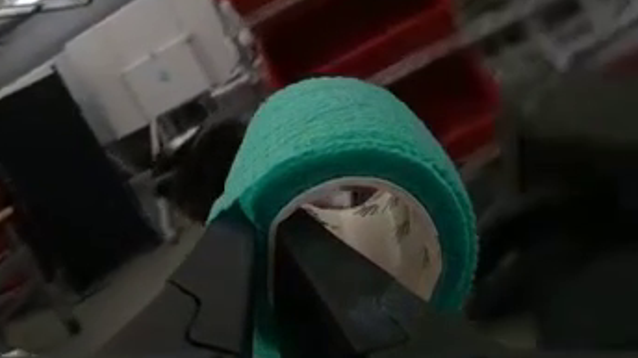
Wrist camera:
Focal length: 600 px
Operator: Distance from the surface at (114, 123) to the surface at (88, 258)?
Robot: 1.17 m.
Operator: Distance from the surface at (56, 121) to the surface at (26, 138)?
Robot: 0.26 m.
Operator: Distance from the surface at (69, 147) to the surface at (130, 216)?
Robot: 0.73 m.
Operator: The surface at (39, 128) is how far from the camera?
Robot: 4.38 m.
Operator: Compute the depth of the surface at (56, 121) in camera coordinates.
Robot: 4.45 m.
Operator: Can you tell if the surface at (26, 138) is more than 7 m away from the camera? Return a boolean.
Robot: False
